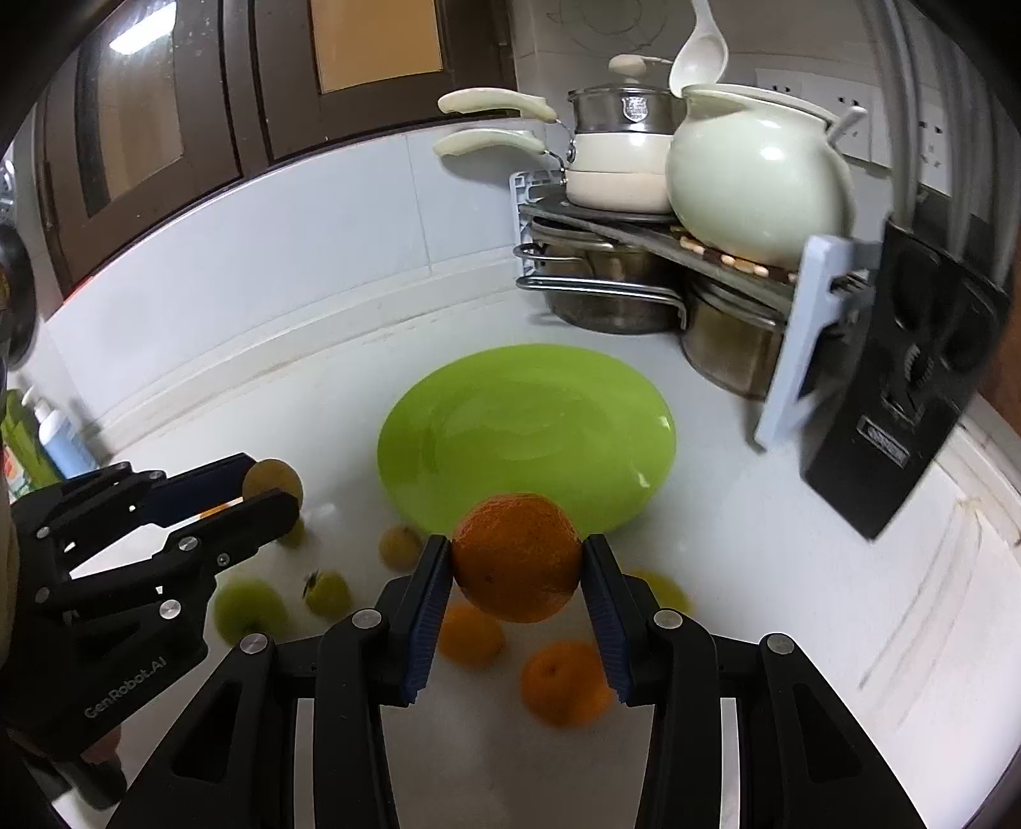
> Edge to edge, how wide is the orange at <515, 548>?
37 millimetres.
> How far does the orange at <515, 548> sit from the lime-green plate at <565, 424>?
211 millimetres.
